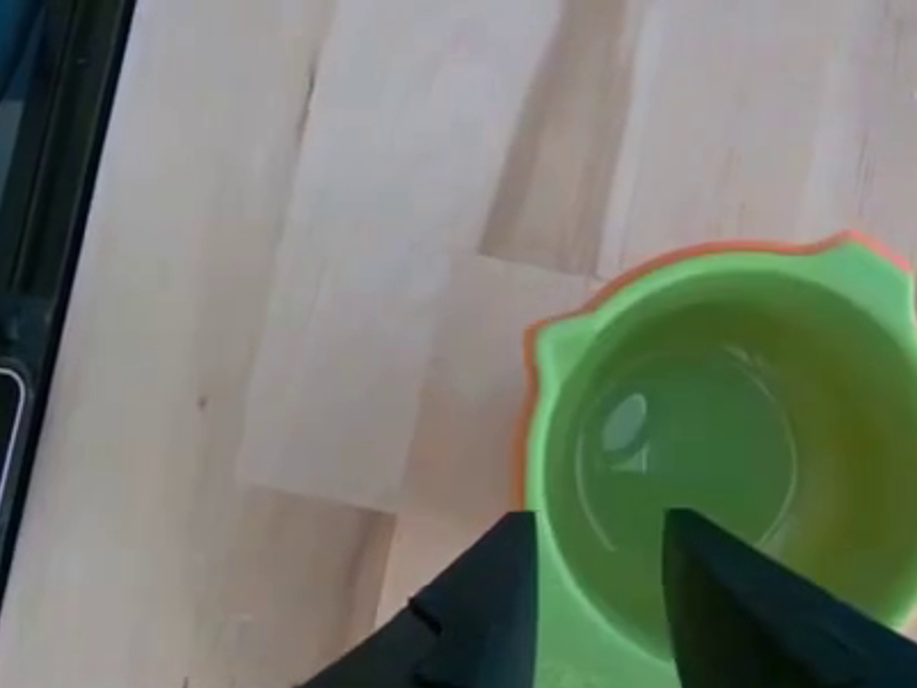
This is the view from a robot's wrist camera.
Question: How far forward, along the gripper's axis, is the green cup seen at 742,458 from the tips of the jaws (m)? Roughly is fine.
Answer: roughly 0.07m

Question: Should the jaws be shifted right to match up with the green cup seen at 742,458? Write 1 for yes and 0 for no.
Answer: 1

